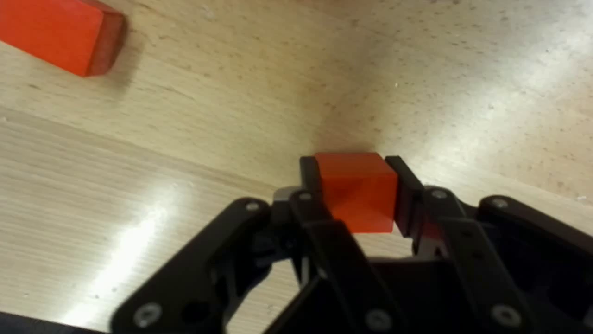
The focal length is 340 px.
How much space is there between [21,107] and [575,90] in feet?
0.882

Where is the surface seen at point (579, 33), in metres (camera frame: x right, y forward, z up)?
(0.132, 0.160, 0.064)

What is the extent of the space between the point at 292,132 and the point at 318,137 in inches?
0.53

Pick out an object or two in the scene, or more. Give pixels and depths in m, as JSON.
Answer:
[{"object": "red block", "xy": [359, 200], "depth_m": 0.146}]

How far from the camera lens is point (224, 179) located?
6.99 inches

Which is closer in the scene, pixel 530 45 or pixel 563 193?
pixel 530 45

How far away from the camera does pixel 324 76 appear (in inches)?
6.36

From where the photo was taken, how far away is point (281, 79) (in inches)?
6.33

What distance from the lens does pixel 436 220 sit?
0.346ft

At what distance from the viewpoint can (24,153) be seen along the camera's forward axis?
0.167 meters

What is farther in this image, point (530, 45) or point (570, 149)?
point (570, 149)

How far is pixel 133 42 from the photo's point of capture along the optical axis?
152 mm

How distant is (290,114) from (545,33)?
0.411ft

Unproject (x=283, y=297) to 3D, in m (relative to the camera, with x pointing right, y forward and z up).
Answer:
(-0.009, 0.207, -0.078)

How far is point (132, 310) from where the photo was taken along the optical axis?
2.98 inches

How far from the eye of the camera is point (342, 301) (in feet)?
0.230

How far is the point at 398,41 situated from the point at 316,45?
0.124ft
